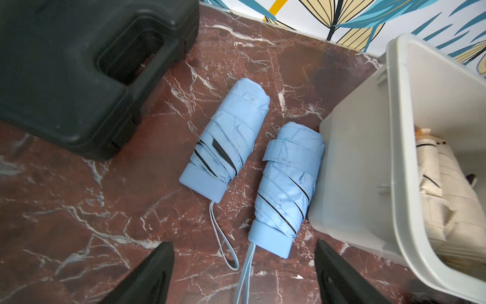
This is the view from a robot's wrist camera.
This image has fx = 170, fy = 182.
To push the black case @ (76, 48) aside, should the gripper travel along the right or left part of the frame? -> left
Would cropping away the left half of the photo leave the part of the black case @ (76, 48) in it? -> no
